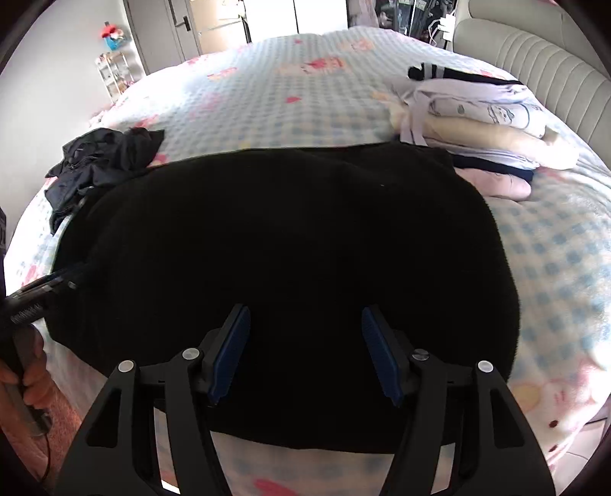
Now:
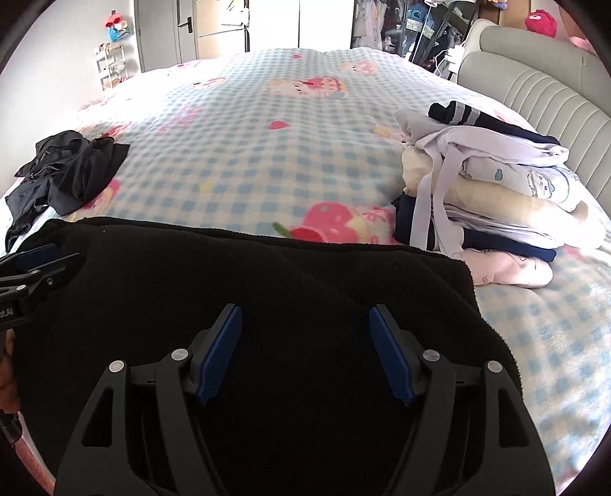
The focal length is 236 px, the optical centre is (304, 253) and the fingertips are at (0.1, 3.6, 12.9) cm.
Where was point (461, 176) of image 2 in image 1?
[432, 114]
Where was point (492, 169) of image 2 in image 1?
[455, 106]
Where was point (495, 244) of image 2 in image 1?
[472, 164]
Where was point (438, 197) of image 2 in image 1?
[417, 131]
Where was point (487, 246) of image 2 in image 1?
[466, 167]
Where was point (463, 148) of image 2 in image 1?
[429, 94]
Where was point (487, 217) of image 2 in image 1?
[461, 144]
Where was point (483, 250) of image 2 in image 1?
[463, 168]
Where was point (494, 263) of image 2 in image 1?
[472, 177]
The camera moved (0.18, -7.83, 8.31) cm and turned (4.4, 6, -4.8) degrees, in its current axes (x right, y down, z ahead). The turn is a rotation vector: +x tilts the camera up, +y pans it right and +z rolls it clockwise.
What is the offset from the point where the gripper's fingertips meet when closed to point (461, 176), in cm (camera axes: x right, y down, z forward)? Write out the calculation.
Same point in image 1: (432, 114)
Lens distortion: too large to triangulate
Depth: about 18.3 cm
Right of the camera: about 15.3 cm
Down from the camera: about -7.5 cm
Offset = (right, down, depth) - fingertips = (15.3, -7.5, 18.3) - (0.1, 3.6, 12.9) = (15.2, -11.1, 5.4) cm
Is that point where the fingertips would close? no
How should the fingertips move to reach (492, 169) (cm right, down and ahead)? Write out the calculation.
Same point in image 1: (455, 106)
Lens distortion: too large to triangulate
Depth: about 16.2 cm
Right of the camera: about 18.1 cm
Down from the camera: about -8.1 cm
Offset = (right, down, depth) - fingertips = (18.1, -8.1, 16.2) - (0.1, 3.6, 12.9) = (18.0, -11.7, 3.3) cm
Is that point where the fingertips would close? no
